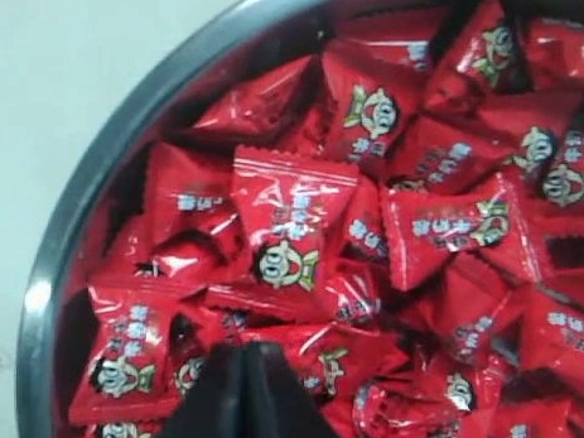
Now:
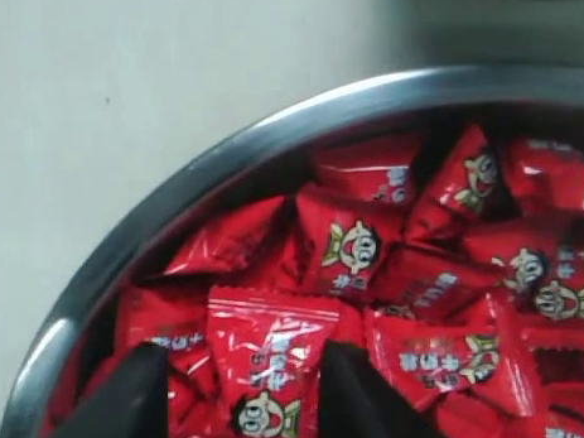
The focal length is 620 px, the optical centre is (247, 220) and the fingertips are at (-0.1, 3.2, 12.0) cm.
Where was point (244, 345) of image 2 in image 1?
[266, 201]
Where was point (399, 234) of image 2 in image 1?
[417, 106]
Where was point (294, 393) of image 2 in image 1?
[313, 244]
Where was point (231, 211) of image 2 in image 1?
[260, 74]
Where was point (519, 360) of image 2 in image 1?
[526, 229]
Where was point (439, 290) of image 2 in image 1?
[453, 162]
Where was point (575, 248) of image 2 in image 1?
[583, 133]
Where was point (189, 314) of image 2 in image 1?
[215, 178]
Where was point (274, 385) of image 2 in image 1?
[294, 235]
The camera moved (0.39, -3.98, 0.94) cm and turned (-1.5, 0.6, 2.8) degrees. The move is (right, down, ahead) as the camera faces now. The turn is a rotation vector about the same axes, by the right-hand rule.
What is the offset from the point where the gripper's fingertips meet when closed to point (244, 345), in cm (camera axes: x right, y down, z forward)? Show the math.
In image 1: (266, 201)
Lens distortion: small
With the camera's turn undone = (266, 201) rotated by (1.5, -0.6, -2.8) degrees = (258, 184)
Disparity in y = 184 − 345 = -161 px
Pixels from centre = 184 − 220 = -36 px
Depth = (focal length × move down − pixels from centre × move ahead) / disparity = (620 × (-3.98) − (-36) × 0.94) / (-161) = (-2467.6 − (-33.84)) / (-161) = -2433.76 / (-161) = 15.1 cm
Right of the camera = (x − centre x) × depth / focal length = (244 − 247) × 15.1 / 620 = -0.1 cm
Down from the camera = (y − centre y) × depth / focal length = (345 − 220) × 15.1 / 620 = 3.0 cm
Offset = (right, down, depth) − fingertips = (-0.1, 3.0, 15.1) − (-0.1, 3.2, 12.0) = (0.0, -0.2, 3.1) cm
Would closing now pinch that exact spot? no
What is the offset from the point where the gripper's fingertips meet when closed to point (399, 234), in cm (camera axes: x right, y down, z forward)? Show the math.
In image 1: (417, 106)
Lens distortion: small
With the camera's turn undone = (417, 106) rotated by (1.5, -0.6, -2.8) degrees = (405, 81)
Disparity in y = 81 − 234 = -153 px
Pixels from centre = 81 − 220 = -139 px
Depth = (focal length × move down − pixels from centre × move ahead) / disparity = (620 × (-3.98) − (-139) × 0.94) / (-153) = (-2467.6 − (-130.66)) / (-153) = -2336.94 / (-153) = 15.3 cm
Right of the camera = (x − centre x) × depth / focal length = (399 − 247) × 15.3 / 620 = 3.8 cm
Down from the camera = (y − centre y) × depth / focal length = (234 − 220) × 15.3 / 620 = 0.3 cm
Offset = (right, down, depth) − fingertips = (3.8, 0.3, 15.3) − (-0.1, 3.2, 12.0) = (3.9, -2.9, 3.3) cm
Would closing now pinch that exact spot? no
